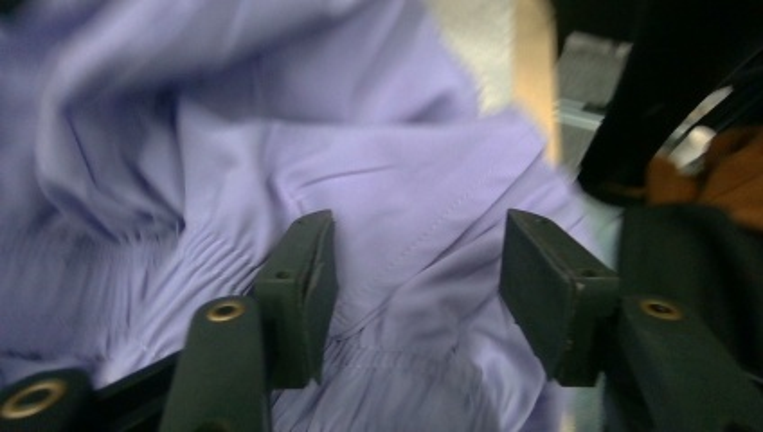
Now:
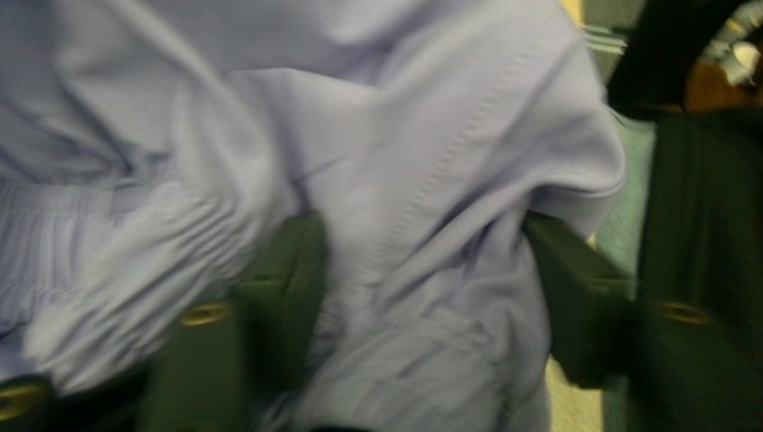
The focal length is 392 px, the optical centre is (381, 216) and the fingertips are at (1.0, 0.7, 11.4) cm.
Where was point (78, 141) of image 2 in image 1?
[150, 212]
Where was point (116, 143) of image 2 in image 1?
[174, 210]
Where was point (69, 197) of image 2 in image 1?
[140, 252]
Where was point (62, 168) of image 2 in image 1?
[136, 231]
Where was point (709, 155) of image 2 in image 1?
[663, 247]
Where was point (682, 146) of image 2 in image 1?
[642, 237]
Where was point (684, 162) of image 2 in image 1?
[643, 252]
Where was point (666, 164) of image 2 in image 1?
[629, 253]
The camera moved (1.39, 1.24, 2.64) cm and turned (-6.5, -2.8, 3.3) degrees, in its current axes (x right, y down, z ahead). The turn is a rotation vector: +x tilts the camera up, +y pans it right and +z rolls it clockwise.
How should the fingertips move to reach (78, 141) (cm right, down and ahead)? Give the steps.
In image 1: (150, 212)
Lens distortion: small
Corrected for the turn = (150, 212) rotated by (6.5, 2.8, -3.3) degrees = (173, 181)
Parallax in x = 173 - 78 = 95 px
Pixels from centre = 173 - 381 = -208 px
Depth = (focal length * move right - pixels from centre * move ahead) / parallax = (392 * 1.39 - (-208) * 2.64) / 95 = (544.88 - (-549.12)) / 95 = 1094 / 95 = 11.5 cm
Right of the camera = (x - centre x) * depth / focal length = (78 - 381) * 11.5 / 392 = -8.9 cm
Down from the camera = (y - centre y) * depth / focal length = (141 - 216) * 11.5 / 392 = -2.2 cm
From the fingertips = (right, down, depth) - fingertips = (-8.9, -2.2, 11.5) - (1.0, 0.7, 11.4) = (-9.9, -2.9, 0.1) cm
Is that point where the fingertips would close? no
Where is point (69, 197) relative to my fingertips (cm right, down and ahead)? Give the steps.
In image 1: (140, 252)
Lens distortion: small
Corrected for the turn = (140, 252) rotated by (6.5, 2.8, -3.3) degrees = (168, 220)
Parallax in x = 168 - 69 = 99 px
Pixels from centre = 168 - 381 = -213 px
Depth = (focal length * move right - pixels from centre * move ahead) / parallax = (392 * 1.39 - (-213) * 2.64) / 99 = (544.88 - (-562.32)) / 99 = 1107.2 / 99 = 11.2 cm
Right of the camera = (x - centre x) * depth / focal length = (69 - 381) * 11.2 / 392 = -8.9 cm
Down from the camera = (y - centre y) * depth / focal length = (197 - 216) * 11.2 / 392 = -0.5 cm
From the fingertips = (right, down, depth) - fingertips = (-8.9, -0.5, 11.2) - (1.0, 0.7, 11.4) = (-9.9, -1.2, -0.2) cm
Is that point where the fingertips would close? no
